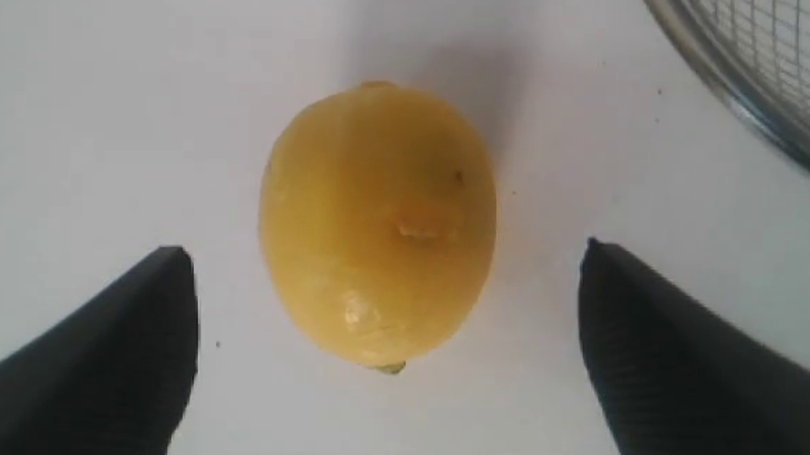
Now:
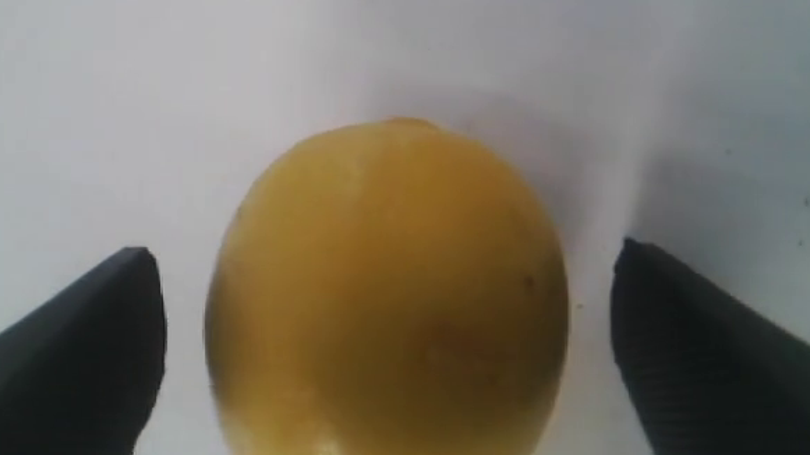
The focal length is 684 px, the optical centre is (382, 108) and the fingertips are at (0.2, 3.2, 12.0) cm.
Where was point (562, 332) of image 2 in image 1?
[491, 213]
